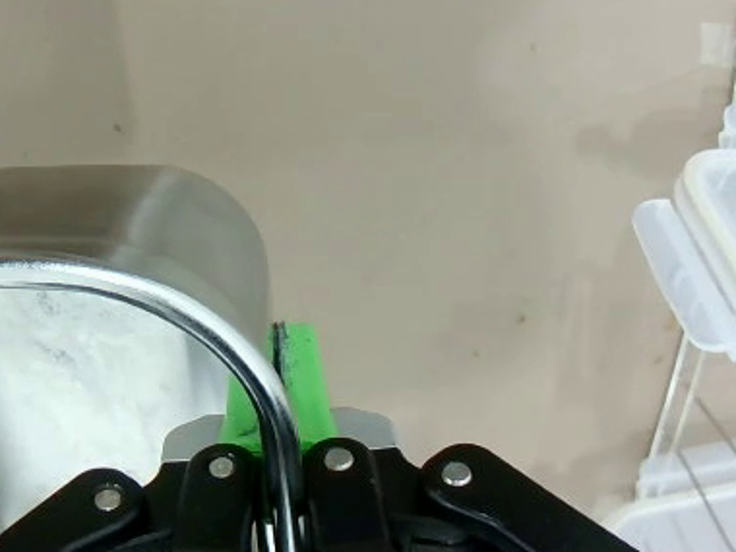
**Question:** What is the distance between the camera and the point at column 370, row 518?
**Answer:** About 9.6cm.

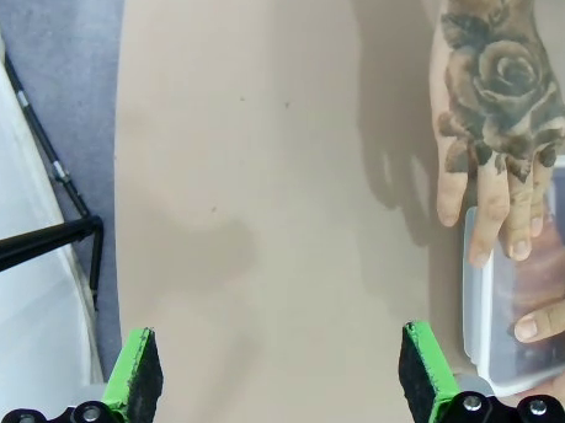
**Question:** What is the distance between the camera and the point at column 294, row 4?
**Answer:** About 32.7cm.

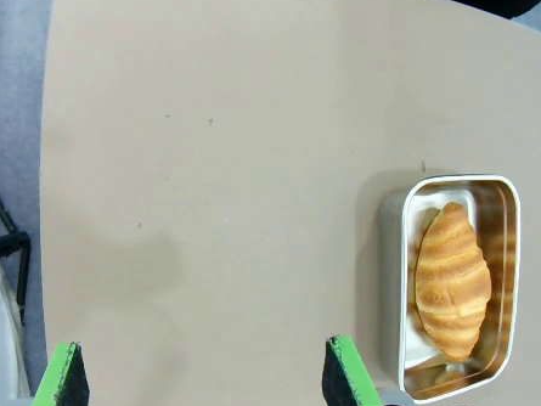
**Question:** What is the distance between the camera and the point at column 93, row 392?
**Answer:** About 31.2cm.

